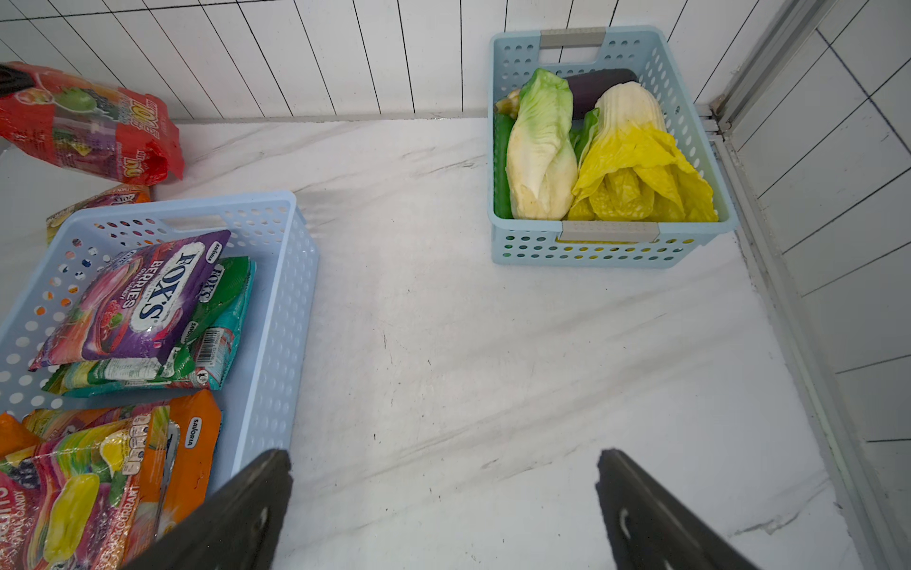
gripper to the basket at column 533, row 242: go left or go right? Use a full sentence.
Relative to the end effector, the basket at column 533, row 242 falls on the right.
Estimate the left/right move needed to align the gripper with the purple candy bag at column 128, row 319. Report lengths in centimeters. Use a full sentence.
Compared with the fingertips, the purple candy bag at column 128, row 319 sits off to the side by 28.7 centimeters left.
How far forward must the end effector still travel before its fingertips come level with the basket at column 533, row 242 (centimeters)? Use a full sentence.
Looking down the gripper's axis, the fingertips are behind the basket at column 533, row 242 by 23.2 centimeters.
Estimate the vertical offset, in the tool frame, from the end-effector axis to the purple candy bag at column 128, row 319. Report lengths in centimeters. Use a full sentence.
The gripper's vertical error to the purple candy bag at column 128, row 319, expressed in its own frame, is 6.7 centimeters down.
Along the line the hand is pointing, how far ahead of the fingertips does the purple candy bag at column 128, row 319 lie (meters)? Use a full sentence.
In the gripper's forward direction, the gap from the tips to the purple candy bag at column 128, row 319 measures 0.181 meters.
